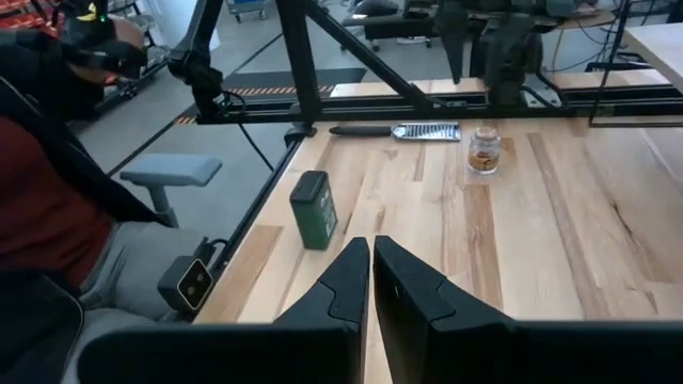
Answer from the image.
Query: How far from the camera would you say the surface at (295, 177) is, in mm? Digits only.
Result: 566
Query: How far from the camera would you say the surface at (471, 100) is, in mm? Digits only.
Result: 659
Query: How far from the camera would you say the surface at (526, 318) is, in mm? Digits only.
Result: 324
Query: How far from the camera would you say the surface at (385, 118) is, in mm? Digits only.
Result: 666
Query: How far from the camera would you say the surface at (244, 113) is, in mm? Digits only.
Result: 760
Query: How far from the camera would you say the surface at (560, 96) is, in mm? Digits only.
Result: 595
